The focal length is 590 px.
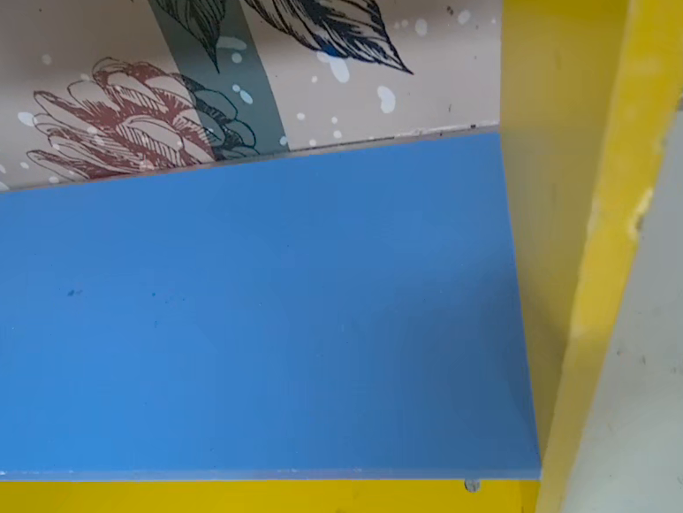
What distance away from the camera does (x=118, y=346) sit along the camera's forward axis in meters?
0.344

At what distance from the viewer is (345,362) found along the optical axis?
0.308 meters

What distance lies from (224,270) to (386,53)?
311 mm

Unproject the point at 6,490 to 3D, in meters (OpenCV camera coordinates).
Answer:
(-0.262, 0.171, 0.455)

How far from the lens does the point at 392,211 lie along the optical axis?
0.360m

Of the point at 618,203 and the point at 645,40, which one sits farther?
the point at 618,203

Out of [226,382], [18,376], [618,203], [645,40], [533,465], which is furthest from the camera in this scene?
[18,376]

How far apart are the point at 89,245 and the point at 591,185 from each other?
0.346 meters

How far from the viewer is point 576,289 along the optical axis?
15.6 cm

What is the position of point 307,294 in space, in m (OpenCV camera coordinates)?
(-0.020, 0.021, 0.338)

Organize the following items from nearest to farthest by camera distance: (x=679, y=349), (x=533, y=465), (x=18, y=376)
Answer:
(x=533, y=465)
(x=18, y=376)
(x=679, y=349)

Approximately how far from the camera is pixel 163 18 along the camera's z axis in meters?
0.566

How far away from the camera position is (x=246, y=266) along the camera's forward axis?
35.9 cm

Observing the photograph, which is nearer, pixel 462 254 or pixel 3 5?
pixel 462 254

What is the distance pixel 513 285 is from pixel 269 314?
13.3 cm

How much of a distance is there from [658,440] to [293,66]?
435mm

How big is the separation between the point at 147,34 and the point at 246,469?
0.438 m

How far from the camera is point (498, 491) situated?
0.382 metres

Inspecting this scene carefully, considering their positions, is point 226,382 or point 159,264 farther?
point 159,264

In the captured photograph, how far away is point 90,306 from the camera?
1.202ft

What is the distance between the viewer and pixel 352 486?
15.87 inches

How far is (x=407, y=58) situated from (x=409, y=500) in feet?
1.248

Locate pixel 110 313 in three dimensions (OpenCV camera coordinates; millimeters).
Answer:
(-141, 33, 359)
